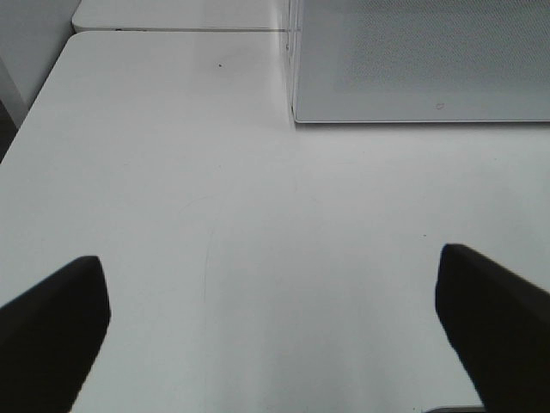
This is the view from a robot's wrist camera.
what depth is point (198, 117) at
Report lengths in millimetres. 554
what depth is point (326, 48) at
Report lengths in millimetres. 451
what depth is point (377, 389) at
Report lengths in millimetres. 337
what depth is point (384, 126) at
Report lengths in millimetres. 547
